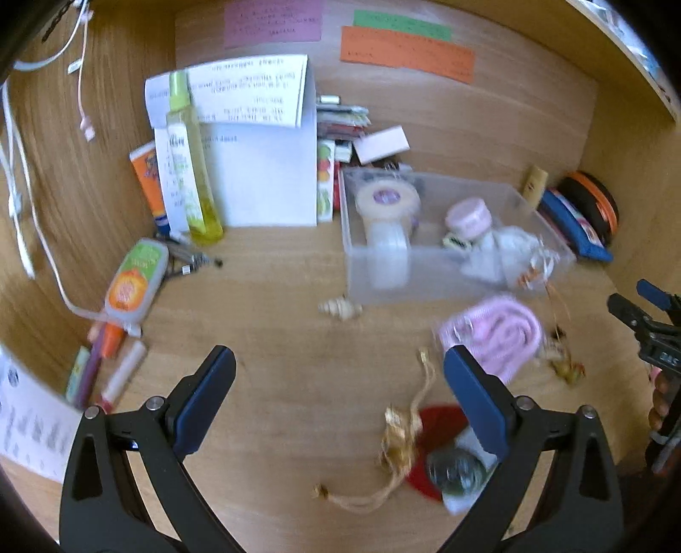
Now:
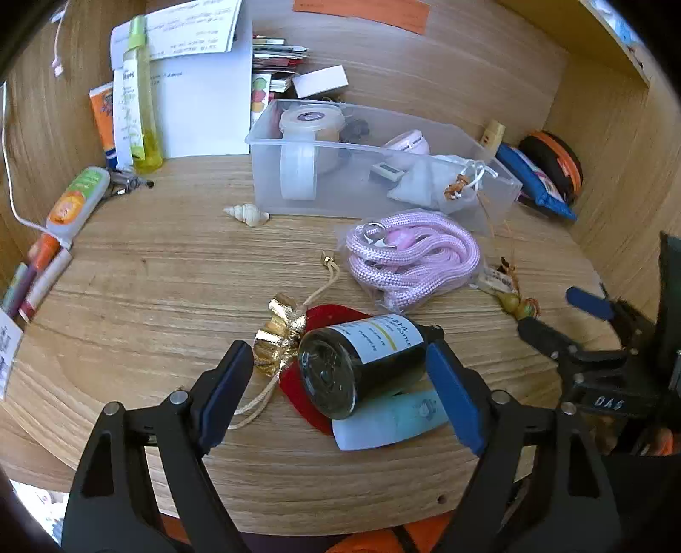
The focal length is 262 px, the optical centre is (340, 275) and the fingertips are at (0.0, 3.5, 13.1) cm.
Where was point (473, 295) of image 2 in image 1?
[535, 368]
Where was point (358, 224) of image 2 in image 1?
[445, 317]
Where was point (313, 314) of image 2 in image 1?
[425, 417]
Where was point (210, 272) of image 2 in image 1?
[318, 377]
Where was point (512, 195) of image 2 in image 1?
[568, 268]
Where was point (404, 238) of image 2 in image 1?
[485, 328]
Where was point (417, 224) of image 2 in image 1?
[493, 311]
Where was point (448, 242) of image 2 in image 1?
[517, 323]
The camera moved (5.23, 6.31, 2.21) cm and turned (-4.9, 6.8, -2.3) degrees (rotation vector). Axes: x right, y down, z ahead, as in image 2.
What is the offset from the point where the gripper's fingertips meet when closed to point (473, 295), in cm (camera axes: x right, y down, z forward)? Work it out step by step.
Same point in image 1: (535, 368)
Lens distortion: too large to triangulate
Depth ≈ 20.0 cm
Right of the camera ≈ 11.1 cm
Down from the camera ≈ 1.7 cm
Offset = (right, down, depth) - fingertips = (11.1, 1.7, 20.0) - (0.0, 3.5, 13.1) = (11.1, -1.8, 6.9) cm
Would the fingertips close on that exact spot? no
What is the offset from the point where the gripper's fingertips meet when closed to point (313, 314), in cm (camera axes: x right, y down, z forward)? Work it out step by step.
Same point in image 1: (425, 417)
Lens distortion: too large to triangulate
Depth ≈ 14.0 cm
Right of the camera = (x - centre x) * depth / focal length = (313 - 340) * 14.0 / 262 = -1.4 cm
Down from the camera = (y - centre y) * depth / focal length = (314 - 275) * 14.0 / 262 = 2.1 cm
Offset = (right, down, depth) - fingertips = (-1.4, 2.1, 14.0) - (0.0, 3.5, 13.1) = (-1.4, -1.4, 0.9) cm
Would the fingertips close on that exact spot? maybe
